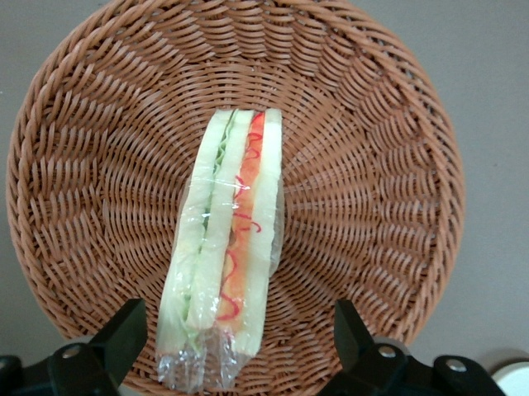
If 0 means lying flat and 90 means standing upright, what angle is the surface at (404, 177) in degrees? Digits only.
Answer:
64
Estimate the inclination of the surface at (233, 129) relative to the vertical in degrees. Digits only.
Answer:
41
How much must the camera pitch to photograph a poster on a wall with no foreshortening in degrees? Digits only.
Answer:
79
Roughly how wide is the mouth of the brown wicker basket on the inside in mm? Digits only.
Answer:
271
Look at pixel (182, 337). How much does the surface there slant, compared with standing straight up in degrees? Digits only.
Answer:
61
